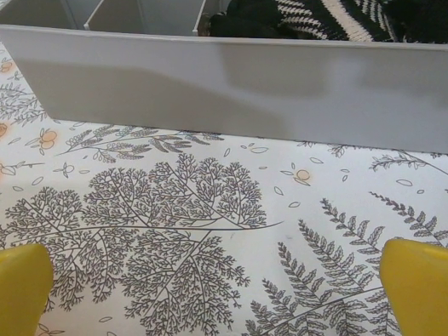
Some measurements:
To point the jaws dead-on at the grey divided tray at pixel (235, 89), how much should they move horizontally and vertically in the tool frame? [m] Just the number. Positive means left and up. -> [-0.013, +0.013]
By how much should the gripper move forward to bring its tips level with the grey divided tray at pixel (235, 89)? [m] Just the number. -> 0.112
